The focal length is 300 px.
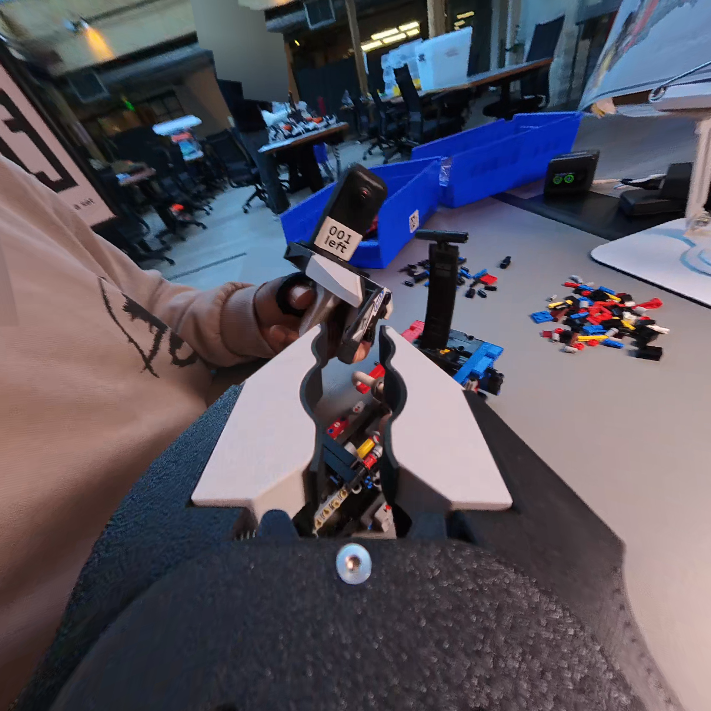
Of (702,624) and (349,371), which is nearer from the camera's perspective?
(702,624)

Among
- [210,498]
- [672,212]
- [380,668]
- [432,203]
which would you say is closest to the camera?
[380,668]

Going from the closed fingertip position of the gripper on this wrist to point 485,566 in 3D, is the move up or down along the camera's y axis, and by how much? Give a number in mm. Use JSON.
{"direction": "down", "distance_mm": 49}

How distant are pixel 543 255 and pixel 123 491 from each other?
539mm

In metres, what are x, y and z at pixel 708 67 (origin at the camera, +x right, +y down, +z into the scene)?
(0.297, -0.242, 0.251)

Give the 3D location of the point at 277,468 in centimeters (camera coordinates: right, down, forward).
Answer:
(-1.8, 2.6, 6.9)

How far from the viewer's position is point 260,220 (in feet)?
12.719

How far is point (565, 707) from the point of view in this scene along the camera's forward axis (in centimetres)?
3.7

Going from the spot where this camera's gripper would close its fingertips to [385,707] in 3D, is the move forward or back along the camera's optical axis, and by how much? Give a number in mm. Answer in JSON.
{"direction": "back", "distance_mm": 116}

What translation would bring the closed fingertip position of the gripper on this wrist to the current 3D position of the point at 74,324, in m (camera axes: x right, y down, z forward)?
(-0.223, -0.010, 0.084)

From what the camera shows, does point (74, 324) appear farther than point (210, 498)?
Yes

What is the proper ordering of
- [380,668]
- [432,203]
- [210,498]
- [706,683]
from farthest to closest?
1. [432,203]
2. [706,683]
3. [210,498]
4. [380,668]

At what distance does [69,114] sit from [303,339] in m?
7.720

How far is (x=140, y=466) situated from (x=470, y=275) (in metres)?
0.433

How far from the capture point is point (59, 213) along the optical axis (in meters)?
0.296

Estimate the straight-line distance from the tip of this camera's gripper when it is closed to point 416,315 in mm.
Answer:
259

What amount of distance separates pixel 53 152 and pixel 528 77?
13.311ft

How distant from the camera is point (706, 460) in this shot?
19.6cm

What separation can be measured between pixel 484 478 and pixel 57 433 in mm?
251

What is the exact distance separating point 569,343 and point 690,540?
0.173 meters

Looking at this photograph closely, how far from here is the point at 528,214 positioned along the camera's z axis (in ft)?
1.768

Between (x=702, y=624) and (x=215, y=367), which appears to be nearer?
(x=702, y=624)

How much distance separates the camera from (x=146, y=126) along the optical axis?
4.925m

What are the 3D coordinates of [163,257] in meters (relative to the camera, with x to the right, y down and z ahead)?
(-2.224, -1.139, 3.455)

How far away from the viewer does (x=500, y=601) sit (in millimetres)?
45

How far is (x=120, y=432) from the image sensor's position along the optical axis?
0.224 meters

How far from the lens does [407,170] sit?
0.646 metres
